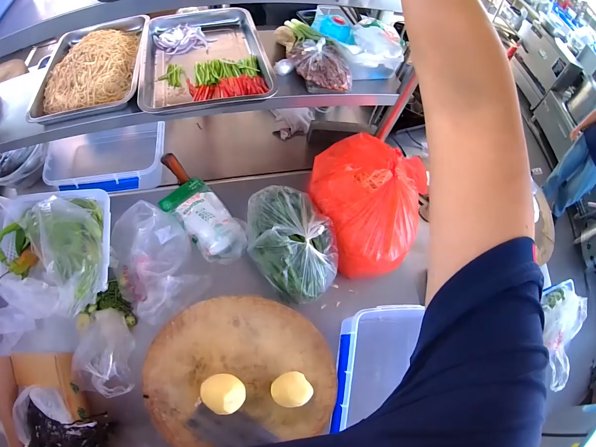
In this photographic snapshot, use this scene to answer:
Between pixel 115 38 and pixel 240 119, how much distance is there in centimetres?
75.6

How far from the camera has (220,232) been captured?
0.71 meters

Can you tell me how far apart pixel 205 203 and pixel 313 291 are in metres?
0.36

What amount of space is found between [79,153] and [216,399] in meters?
0.87

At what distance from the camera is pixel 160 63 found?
60.4cm

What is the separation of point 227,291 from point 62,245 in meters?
0.40

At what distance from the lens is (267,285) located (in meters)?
0.76

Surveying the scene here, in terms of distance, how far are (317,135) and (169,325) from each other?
0.67 m

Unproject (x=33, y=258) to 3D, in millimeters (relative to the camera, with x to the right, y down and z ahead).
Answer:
(-696, 119, 586)

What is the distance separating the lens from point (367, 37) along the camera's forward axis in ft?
1.87

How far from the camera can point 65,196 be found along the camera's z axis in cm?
63.0

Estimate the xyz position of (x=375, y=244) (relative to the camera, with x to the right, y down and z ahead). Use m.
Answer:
(0.175, 0.048, 0.669)

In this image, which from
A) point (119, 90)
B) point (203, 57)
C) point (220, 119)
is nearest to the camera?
point (119, 90)

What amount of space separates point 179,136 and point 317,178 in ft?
2.00

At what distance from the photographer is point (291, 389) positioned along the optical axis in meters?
0.53

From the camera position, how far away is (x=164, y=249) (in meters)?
0.67

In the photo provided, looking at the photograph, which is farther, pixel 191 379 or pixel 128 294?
pixel 128 294

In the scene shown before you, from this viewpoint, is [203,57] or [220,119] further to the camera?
[220,119]

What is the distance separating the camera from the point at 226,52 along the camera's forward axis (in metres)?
0.66

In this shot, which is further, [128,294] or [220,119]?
[220,119]

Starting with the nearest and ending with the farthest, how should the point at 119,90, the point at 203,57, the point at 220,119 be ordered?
the point at 119,90, the point at 203,57, the point at 220,119

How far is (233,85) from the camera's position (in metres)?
0.57

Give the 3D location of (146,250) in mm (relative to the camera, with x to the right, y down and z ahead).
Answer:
(-347, 69, 645)
